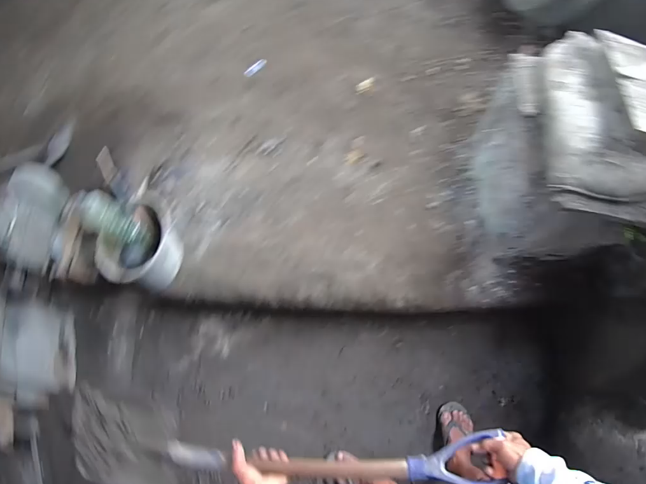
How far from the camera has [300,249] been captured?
1.24m

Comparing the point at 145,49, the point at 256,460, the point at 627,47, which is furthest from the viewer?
the point at 145,49

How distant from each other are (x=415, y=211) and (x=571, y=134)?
1.815 feet

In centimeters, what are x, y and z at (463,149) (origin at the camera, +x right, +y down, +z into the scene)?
(48.6, -32.4, 127.8)

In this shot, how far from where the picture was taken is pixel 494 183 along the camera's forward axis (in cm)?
114.2

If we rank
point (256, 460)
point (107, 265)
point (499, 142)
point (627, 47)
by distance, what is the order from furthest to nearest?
1. point (499, 142)
2. point (107, 265)
3. point (627, 47)
4. point (256, 460)

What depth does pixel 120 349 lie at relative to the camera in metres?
1.32

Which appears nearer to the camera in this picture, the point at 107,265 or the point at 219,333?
the point at 107,265

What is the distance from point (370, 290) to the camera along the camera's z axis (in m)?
1.17

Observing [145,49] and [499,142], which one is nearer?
[499,142]

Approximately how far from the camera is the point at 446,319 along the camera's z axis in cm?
132.1

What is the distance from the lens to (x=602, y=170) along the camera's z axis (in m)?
0.75

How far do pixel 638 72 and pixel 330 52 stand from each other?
1255 millimetres

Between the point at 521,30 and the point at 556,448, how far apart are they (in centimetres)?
163.6

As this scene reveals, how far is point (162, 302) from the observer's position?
141.0 cm

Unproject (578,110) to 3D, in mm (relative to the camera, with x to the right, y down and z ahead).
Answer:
(640, -335, 800)

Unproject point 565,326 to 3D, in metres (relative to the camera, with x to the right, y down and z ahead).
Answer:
(0.790, 0.307, 1.107)

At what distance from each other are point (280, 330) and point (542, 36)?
1.56 meters

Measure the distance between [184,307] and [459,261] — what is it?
1006mm

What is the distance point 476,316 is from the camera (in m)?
1.28

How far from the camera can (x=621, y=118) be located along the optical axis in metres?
0.72

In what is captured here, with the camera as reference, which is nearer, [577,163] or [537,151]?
[577,163]

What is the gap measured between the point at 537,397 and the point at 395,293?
2.092 feet
